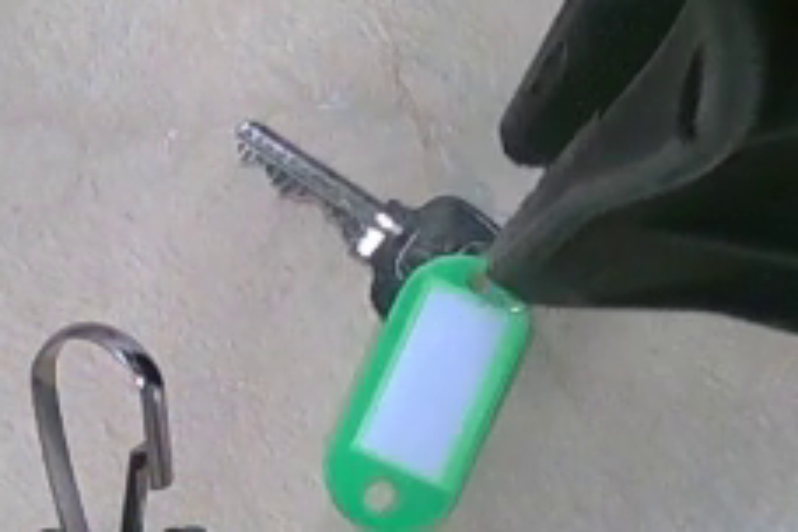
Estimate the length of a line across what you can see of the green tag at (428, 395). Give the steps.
True size ≈ 2.2 cm
Edges: (367, 368), (491, 424)
Size in the image = √((491 - 367)² + (424 - 368)²) = 136 px
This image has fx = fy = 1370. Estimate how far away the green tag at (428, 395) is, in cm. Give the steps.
Distance from the camera = focal length × true size / size in the image = 1370 × 2.2 / 136 = 22.2 cm
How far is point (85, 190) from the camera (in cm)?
23.3
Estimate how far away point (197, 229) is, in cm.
23.2
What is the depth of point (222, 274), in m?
0.231
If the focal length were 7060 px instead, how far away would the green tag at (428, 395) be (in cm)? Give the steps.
Distance from the camera = focal length × true size / size in the image = 7060 × 2.2 / 136 = 114.2 cm
